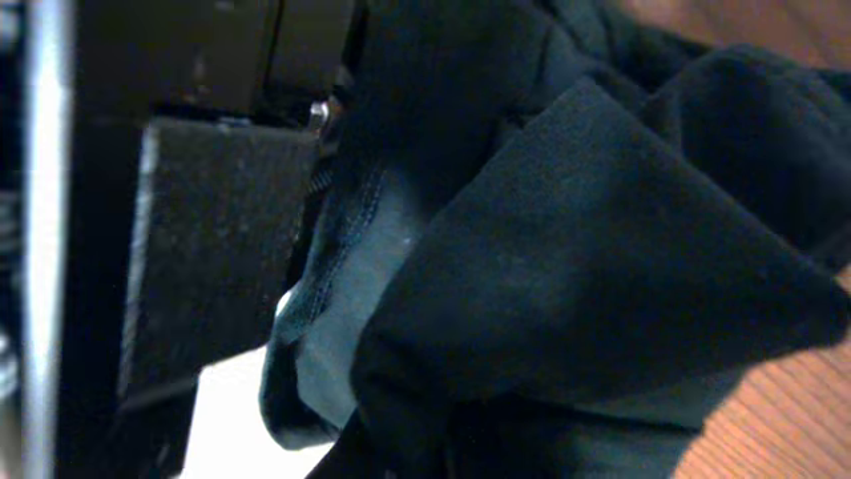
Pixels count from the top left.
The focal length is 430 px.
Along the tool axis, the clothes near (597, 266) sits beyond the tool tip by 0.9 cm.
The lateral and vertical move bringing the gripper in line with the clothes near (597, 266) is 3.7 cm to the right and 2.8 cm up.
